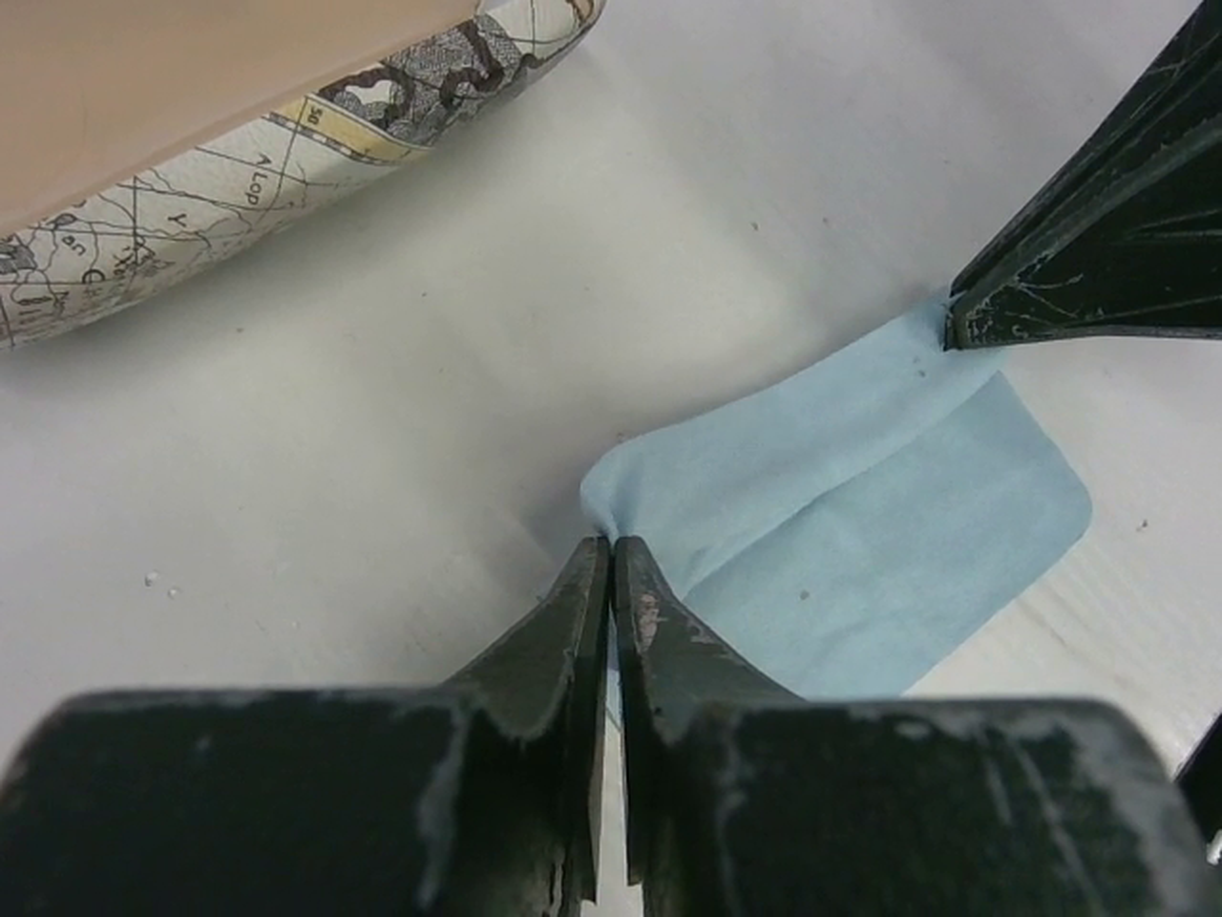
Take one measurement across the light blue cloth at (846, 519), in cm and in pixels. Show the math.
Physical size ≈ 7.5 cm
Edges: (766, 391), (936, 661)
Apparent size = √((936 − 766)² + (661 − 391)²) = 319 px
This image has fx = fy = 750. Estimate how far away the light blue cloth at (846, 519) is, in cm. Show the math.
Distance = focal length × physical size / apparent size = 750 × 7.5 / 319 = 17.6 cm
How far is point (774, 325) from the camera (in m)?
0.192
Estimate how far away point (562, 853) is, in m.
0.061
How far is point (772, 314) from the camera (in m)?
0.193
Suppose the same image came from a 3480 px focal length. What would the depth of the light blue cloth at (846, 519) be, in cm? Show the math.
Distance = focal length × physical size / apparent size = 3480 × 7.5 / 319 = 81.8 cm
